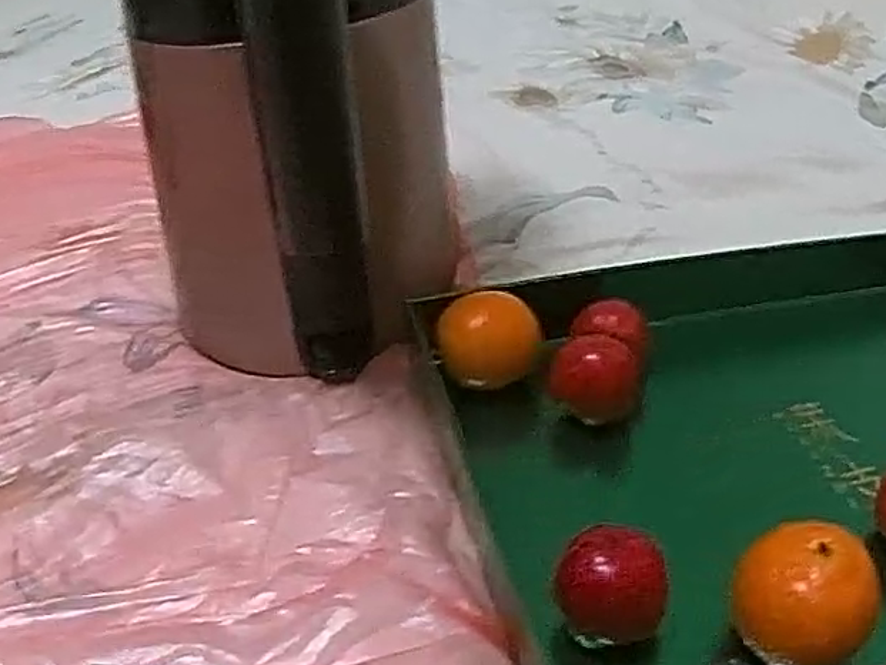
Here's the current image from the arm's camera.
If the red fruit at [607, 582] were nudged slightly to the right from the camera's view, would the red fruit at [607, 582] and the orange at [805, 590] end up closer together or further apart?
Closer together
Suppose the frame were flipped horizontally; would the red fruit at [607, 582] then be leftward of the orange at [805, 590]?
No
